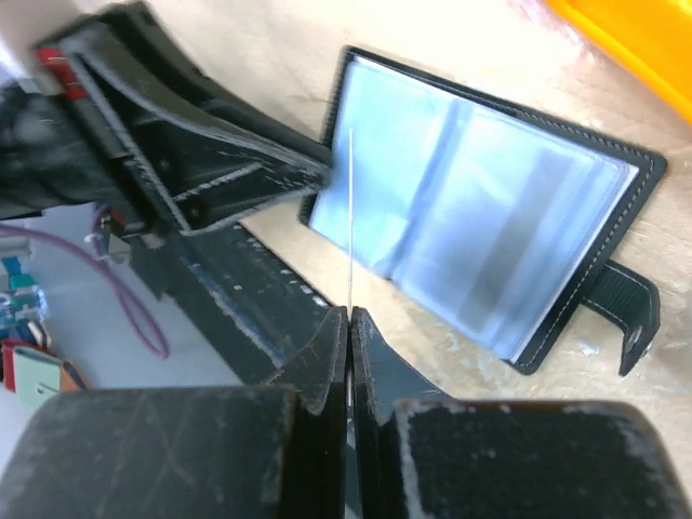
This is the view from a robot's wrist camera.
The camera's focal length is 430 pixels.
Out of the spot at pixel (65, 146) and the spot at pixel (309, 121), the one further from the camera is the spot at pixel (309, 121).
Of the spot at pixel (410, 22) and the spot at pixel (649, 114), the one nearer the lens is the spot at pixel (649, 114).
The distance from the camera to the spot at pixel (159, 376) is 42.7 cm.
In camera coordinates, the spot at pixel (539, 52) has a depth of 16.9 cm.
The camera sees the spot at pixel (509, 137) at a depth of 17.7 cm.
